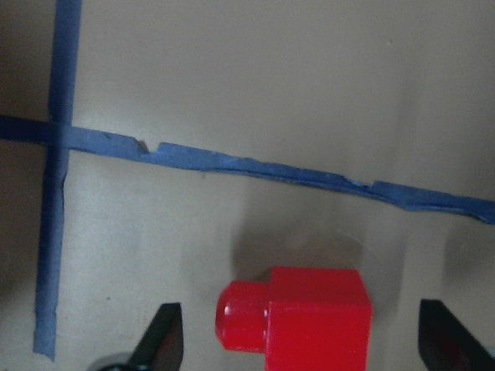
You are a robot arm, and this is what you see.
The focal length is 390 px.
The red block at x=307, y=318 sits 0.023 m from the gripper's fingertips.
